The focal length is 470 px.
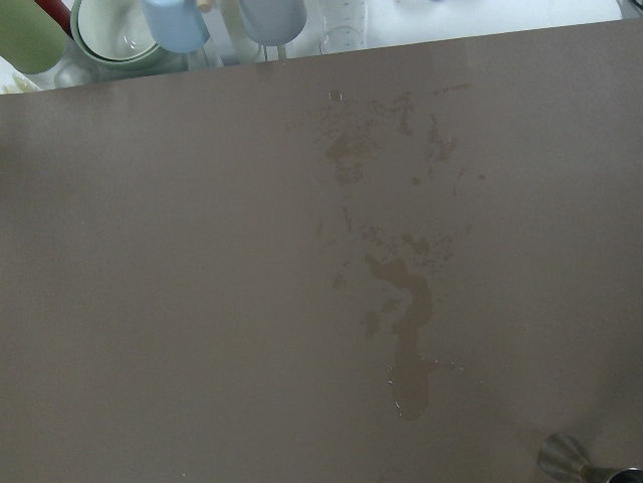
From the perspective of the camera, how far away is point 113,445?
0.450 meters

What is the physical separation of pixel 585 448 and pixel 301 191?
14.25 inches

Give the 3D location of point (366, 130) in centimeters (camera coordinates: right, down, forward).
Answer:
(4.6, -11.9, 48.6)

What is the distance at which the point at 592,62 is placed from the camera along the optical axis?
0.485m

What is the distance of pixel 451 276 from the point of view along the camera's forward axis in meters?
0.460

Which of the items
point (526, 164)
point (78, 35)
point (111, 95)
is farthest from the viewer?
point (78, 35)

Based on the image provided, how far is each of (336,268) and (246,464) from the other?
204 millimetres

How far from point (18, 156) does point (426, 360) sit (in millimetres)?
477

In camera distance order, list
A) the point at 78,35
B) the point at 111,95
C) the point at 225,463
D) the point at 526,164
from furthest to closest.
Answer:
1. the point at 78,35
2. the point at 111,95
3. the point at 526,164
4. the point at 225,463

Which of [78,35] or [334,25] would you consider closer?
[334,25]

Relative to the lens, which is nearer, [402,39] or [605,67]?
[605,67]

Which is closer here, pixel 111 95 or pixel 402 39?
pixel 111 95

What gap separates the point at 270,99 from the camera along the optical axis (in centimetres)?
49.6

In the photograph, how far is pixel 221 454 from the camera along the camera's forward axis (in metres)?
0.444

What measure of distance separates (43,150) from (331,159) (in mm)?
309

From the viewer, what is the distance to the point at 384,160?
48.1cm

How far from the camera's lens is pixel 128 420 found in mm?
453

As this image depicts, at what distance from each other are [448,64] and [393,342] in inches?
11.57

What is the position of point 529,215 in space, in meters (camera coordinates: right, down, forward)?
(0.207, -0.028, 0.465)

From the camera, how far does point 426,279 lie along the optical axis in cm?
46.1

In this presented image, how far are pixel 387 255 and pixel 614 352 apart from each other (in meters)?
0.232

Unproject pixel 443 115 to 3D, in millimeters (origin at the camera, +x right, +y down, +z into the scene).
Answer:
(126, -134, 485)

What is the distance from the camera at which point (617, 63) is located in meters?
0.484
